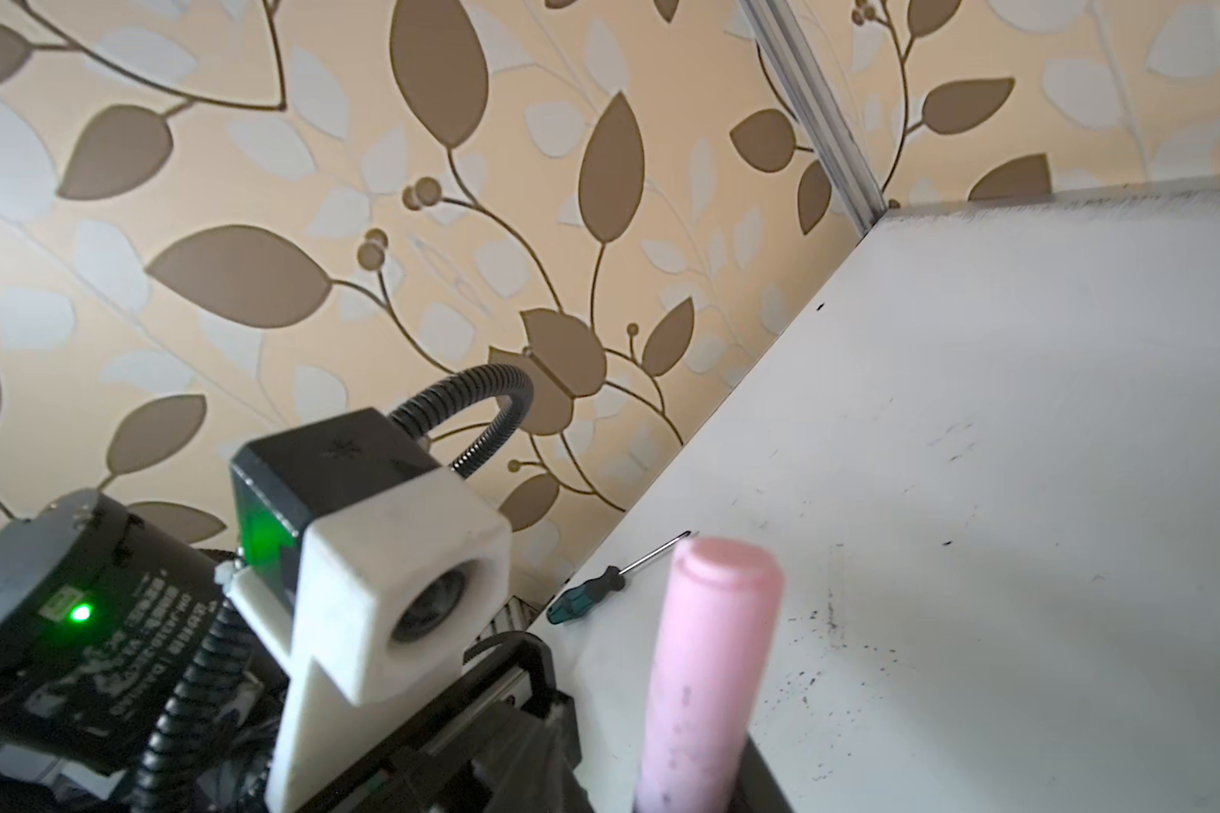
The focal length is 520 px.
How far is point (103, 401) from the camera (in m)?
0.528
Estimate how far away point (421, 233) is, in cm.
58.2
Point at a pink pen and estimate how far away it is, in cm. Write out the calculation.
Position in the image: (687, 738)
Edge pixels: (645, 729), (743, 747)
Span in the image = √((743 − 645)² + (747 − 729)²) = 100 px
Real span ≈ 1.3 cm
Depth = focal length × real span ÷ span in the image = 520 × 1.3 ÷ 100 = 6.8 cm
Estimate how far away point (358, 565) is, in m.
0.086
